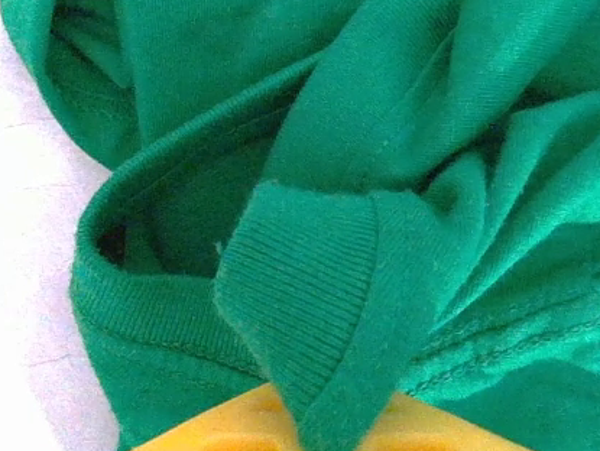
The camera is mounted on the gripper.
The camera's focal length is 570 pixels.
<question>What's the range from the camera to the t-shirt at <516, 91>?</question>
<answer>The t-shirt at <516, 91> sits about 10.2 centimetres away.</answer>
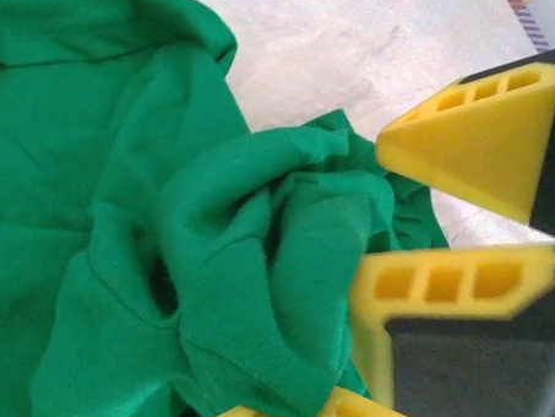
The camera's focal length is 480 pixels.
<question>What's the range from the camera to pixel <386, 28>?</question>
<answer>Pixel <386, 28> sits about 46.2 centimetres away.</answer>
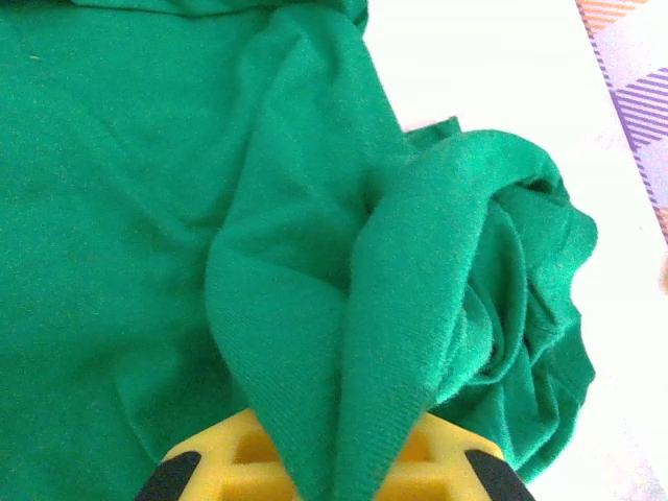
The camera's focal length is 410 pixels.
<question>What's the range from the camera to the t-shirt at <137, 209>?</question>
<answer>The t-shirt at <137, 209> sits about 14.3 centimetres away.</answer>
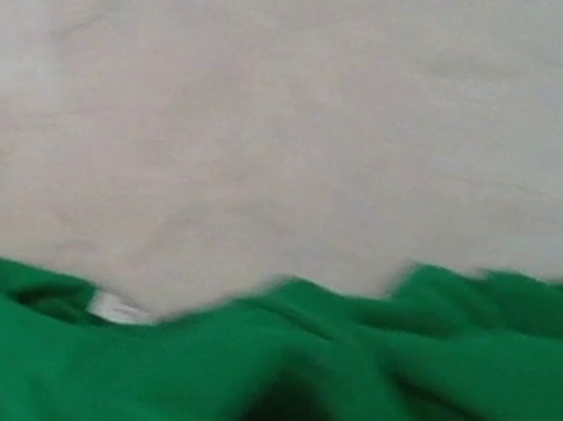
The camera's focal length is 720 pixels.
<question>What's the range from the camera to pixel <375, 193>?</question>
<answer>Pixel <375, 193> sits about 31.7 centimetres away.</answer>
